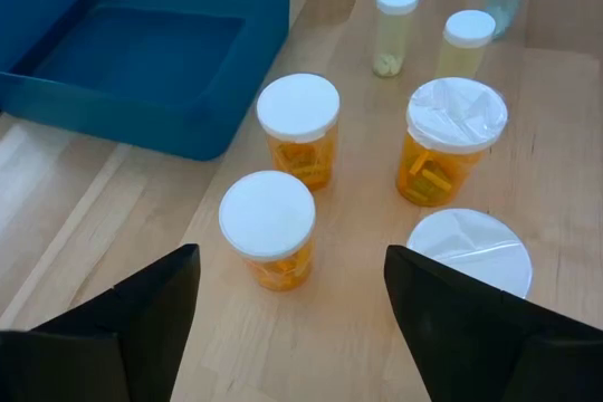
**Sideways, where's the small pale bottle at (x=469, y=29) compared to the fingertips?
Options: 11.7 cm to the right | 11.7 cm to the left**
11.7 cm to the right

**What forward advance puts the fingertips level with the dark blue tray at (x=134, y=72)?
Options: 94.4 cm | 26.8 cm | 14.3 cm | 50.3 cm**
26.8 cm

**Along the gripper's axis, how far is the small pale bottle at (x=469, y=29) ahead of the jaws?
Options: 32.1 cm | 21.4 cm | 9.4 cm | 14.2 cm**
14.2 cm

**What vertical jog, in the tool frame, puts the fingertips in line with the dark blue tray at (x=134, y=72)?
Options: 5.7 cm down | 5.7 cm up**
5.7 cm up

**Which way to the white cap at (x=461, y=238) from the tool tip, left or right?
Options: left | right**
right

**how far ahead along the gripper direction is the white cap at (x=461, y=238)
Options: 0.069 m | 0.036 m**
0.036 m

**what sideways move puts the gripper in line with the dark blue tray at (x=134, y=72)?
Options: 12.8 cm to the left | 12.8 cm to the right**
12.8 cm to the left

